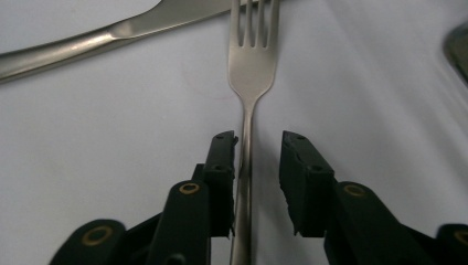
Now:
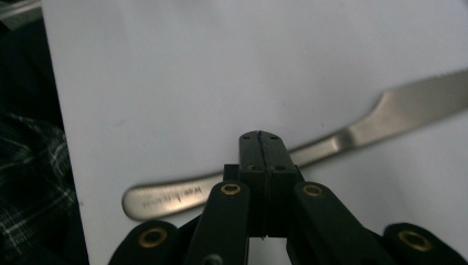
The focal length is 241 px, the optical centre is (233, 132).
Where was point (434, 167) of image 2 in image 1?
[211, 42]
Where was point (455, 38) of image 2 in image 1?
out of view
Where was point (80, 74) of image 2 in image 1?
out of view
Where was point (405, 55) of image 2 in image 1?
out of view
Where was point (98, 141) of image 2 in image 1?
out of view
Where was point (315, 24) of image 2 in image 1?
out of view
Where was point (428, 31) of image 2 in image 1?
out of view
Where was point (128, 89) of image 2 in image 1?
out of view
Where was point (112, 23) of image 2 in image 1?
out of view
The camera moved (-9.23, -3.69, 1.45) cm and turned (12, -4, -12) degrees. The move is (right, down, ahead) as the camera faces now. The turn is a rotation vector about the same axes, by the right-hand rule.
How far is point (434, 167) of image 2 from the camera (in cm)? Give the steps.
In image 1: (211, 42)
Lens distortion: small
With the camera's turn undone = (211, 42) rotated by (-12, 4, 12) degrees = (242, 95)
Parallax in x = 242 − 434 = -192 px
Pixels from centre = 242 − 233 = 9 px
Depth = (focal length × move right − pixels from centre × move ahead) / parallax = (241 × (-9.23) − 9 × 1.45) / (-192) = (-2224.43 − 13.05) / (-192) = -2237.48 / (-192) = 11.7 cm
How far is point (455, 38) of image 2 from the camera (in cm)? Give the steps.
In image 1: out of view, so can't triangulate
Estimated depth ≈ 12.9 cm
